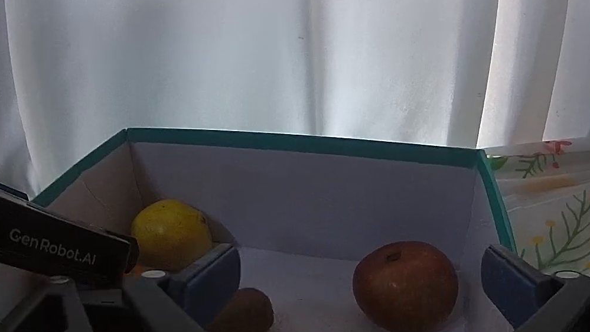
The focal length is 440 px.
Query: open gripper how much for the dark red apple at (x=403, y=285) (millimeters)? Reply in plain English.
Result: My estimate is 64 millimetres.
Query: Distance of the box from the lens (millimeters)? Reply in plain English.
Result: 329 millimetres, roughly.
